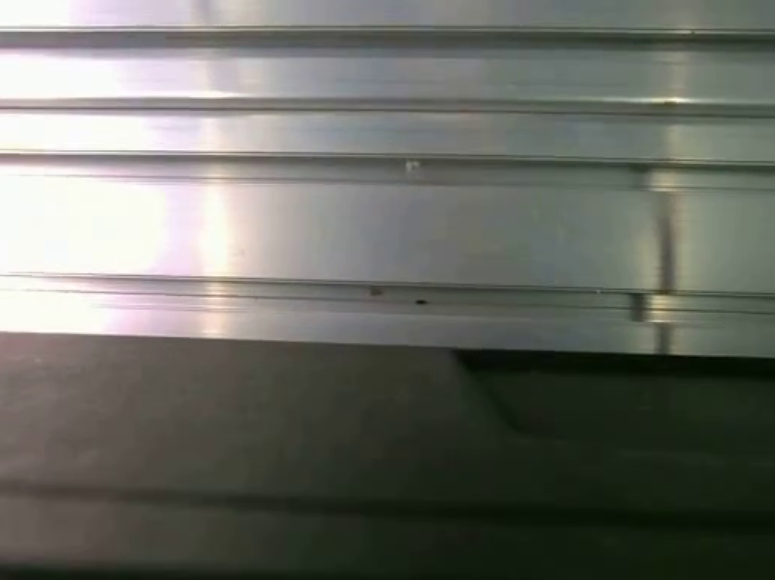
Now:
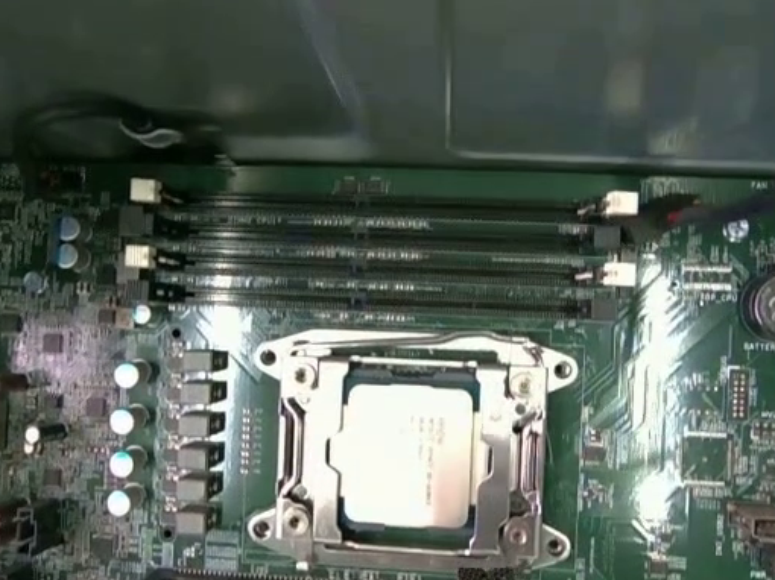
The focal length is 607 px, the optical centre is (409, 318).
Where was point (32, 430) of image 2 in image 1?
out of view
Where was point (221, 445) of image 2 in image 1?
out of view
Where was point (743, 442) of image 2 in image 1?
out of view
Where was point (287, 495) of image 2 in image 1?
out of view
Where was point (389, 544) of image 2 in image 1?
out of view
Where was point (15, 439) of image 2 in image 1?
out of view
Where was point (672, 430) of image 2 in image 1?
out of view
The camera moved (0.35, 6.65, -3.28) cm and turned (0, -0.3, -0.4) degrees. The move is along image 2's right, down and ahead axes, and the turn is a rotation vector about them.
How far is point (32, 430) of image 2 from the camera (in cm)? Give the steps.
Same point in image 1: out of view, so can't triangulate
Depth ≈ 18.9 cm
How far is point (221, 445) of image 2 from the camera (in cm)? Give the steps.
Same point in image 1: out of view, so can't triangulate
Depth ≈ 19.7 cm
